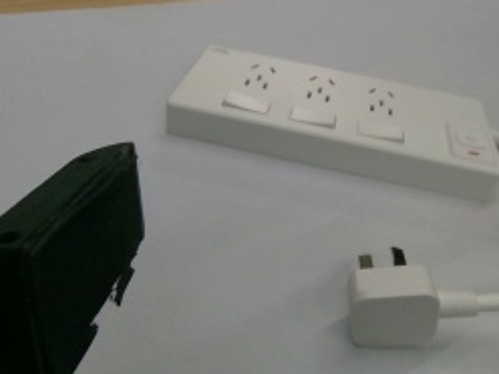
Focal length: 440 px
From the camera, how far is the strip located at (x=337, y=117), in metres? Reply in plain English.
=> Approximately 0.284 m.
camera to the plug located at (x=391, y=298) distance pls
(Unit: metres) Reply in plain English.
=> It's roughly 0.173 m from the lens.
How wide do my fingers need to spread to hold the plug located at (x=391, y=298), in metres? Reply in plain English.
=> 0.035 m
